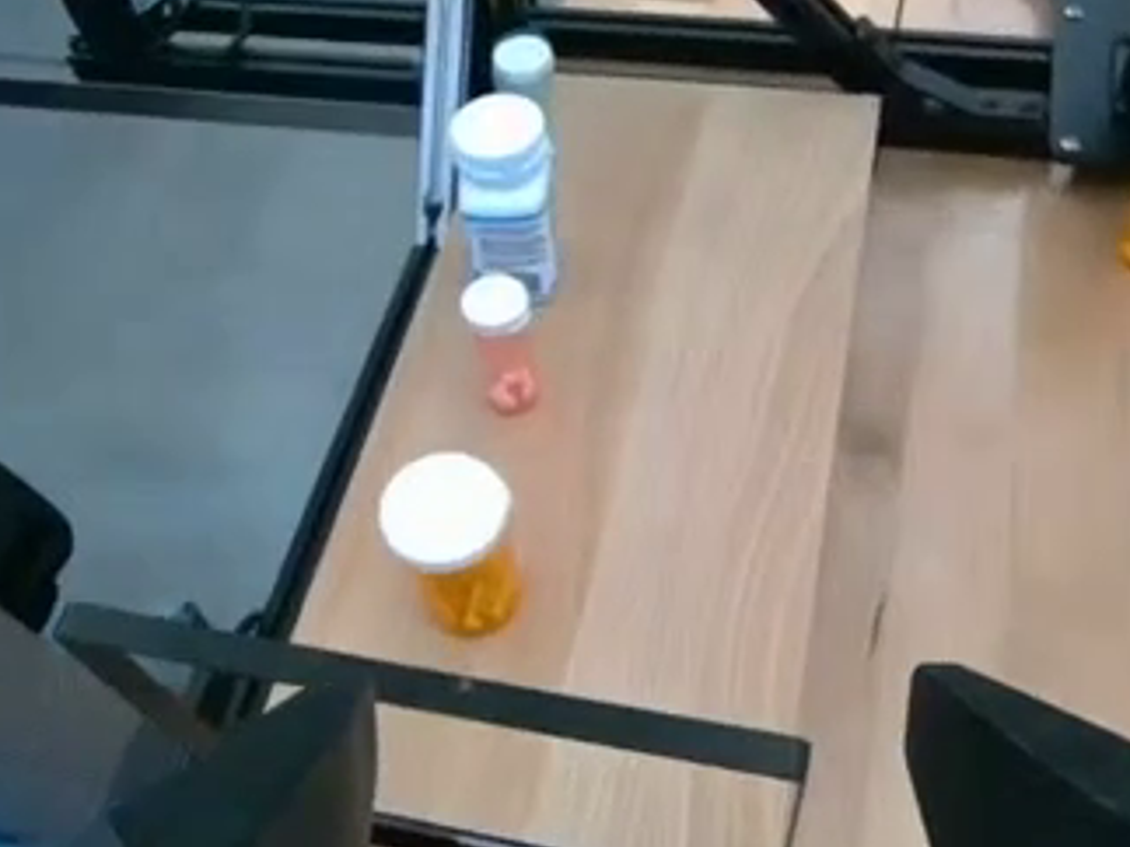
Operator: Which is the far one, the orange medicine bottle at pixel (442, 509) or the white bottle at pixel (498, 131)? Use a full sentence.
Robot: Between the orange medicine bottle at pixel (442, 509) and the white bottle at pixel (498, 131), the more distant from the lens is the white bottle.
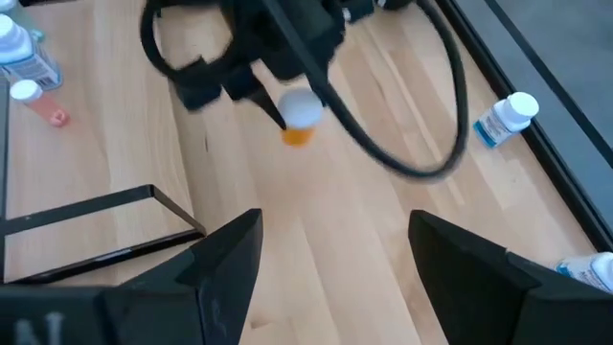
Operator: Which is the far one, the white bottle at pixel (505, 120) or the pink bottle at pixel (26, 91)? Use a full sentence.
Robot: Between the white bottle at pixel (505, 120) and the pink bottle at pixel (26, 91), the more distant from the lens is the white bottle.
